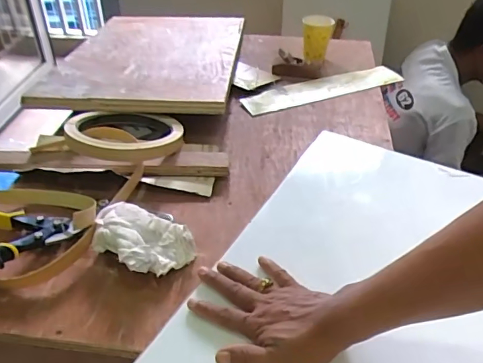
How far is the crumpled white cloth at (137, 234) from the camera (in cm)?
60.3
